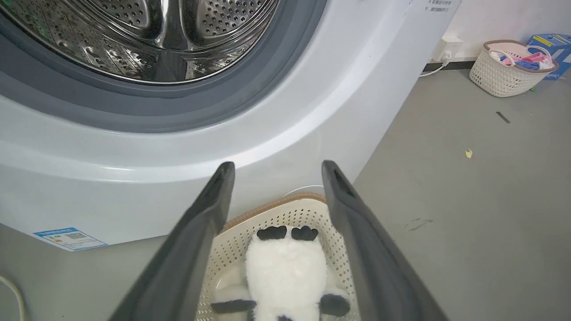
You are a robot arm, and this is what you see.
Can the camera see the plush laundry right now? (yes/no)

Yes

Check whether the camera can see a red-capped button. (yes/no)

No

